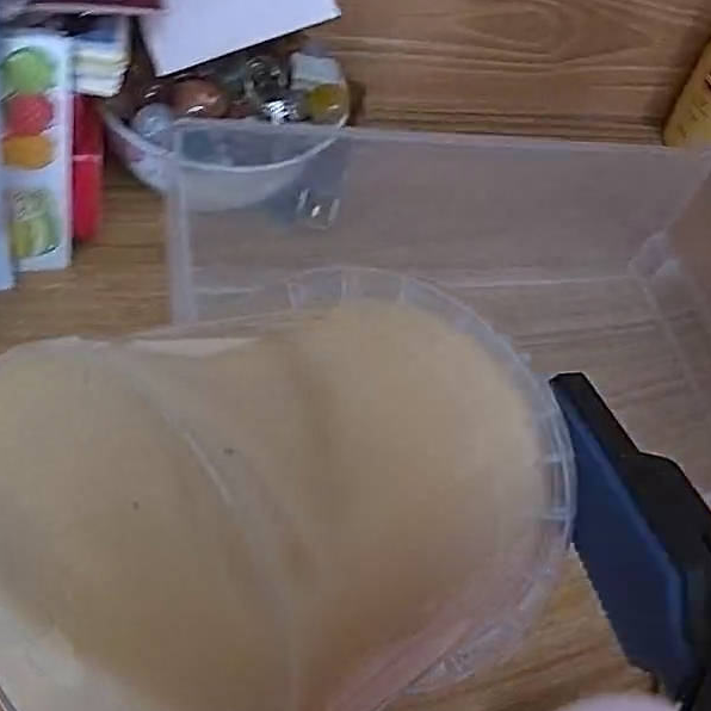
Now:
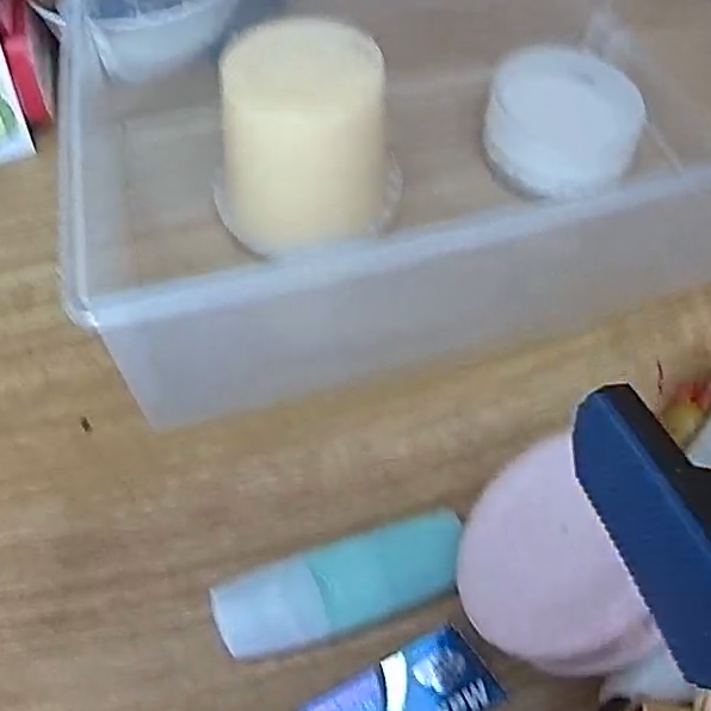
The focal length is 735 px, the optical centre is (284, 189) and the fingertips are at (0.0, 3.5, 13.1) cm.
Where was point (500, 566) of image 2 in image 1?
out of view
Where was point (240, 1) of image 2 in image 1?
[319, 157]
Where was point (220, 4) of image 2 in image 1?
[301, 162]
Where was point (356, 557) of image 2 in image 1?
out of view
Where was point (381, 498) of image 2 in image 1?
out of view
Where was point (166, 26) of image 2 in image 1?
[246, 175]
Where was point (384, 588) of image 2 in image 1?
out of view
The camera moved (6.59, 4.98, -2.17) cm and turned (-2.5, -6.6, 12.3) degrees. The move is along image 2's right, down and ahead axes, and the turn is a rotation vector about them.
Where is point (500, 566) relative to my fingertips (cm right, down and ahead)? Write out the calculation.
Same point in image 1: out of view, so can't triangulate
Estimated depth ≈ 15.3 cm
Right of the camera ≈ 5.2 cm
Down from the camera ≈ 9.0 cm
From the fingertips = (right, down, depth) - fingertips = (5.2, 9.0, 15.3) - (0.0, 3.5, 13.1) = (5.2, 5.5, 2.2) cm
Between the fingers? no
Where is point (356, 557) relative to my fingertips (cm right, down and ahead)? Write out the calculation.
Same point in image 1: out of view, so can't triangulate
Estimated depth ≈ 17.7 cm
Right of the camera ≈ 1.9 cm
Down from the camera ≈ 9.8 cm
From the fingertips = (right, down, depth) - fingertips = (1.9, 9.8, 17.7) - (0.0, 3.5, 13.1) = (1.9, 6.3, 4.6) cm
Between the fingers? no
